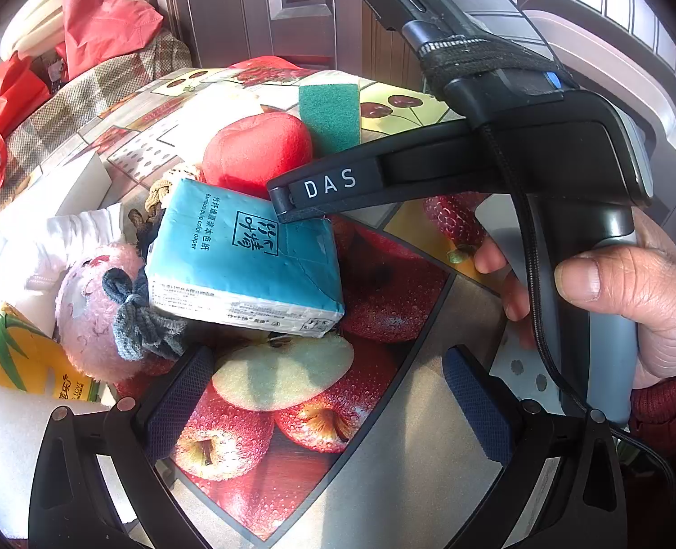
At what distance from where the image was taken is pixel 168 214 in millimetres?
83

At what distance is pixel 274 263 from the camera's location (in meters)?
0.095

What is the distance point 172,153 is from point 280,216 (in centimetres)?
20.5

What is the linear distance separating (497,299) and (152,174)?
282mm

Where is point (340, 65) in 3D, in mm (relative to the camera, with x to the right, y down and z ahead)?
(10, -501, 527)

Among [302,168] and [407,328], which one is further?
[407,328]

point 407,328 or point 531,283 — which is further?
point 407,328

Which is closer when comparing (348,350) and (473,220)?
(348,350)

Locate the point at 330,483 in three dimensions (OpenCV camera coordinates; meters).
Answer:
(-0.002, 0.079, 0.083)

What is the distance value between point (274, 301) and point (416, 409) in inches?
2.79

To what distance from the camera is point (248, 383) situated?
0.346 feet

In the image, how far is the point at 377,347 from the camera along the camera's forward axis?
11.6 centimetres

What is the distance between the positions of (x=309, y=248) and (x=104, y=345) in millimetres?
95

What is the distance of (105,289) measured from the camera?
0.262ft

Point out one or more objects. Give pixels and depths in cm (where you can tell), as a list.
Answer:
- red plush apple (256,149): 12.5 cm
- white box (63,194)
- green-faced sponge (330,118): 16.8 cm
- white cloth (76,230)
- pink plush toy (94,311): 8.0 cm
- yellow pack (22,365)

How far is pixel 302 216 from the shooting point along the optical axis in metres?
0.100

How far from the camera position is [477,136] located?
5.8cm

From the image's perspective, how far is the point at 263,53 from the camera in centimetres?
60.6
